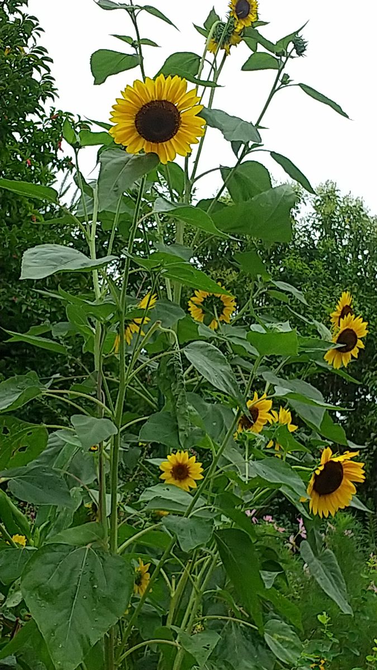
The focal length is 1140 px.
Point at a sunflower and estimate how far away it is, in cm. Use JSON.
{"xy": [157, 118], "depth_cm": 168.4}
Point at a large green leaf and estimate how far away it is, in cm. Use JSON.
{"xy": [57, 261], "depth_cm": 155.9}
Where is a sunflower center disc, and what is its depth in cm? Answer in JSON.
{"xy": [157, 120], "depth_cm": 168.0}
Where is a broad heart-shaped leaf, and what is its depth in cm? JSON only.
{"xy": [241, 568], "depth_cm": 169.7}
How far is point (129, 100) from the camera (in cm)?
168.0
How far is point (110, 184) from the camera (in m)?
1.542
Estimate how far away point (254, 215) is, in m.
1.886
